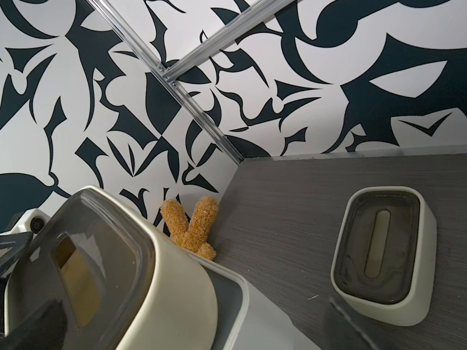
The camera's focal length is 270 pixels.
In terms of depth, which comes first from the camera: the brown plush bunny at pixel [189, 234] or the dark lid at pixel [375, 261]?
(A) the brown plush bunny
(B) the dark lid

(B)

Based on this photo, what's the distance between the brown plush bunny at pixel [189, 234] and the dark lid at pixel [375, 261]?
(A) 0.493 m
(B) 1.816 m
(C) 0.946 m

(A)

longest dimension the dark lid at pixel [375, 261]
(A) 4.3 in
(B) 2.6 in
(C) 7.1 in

(C)

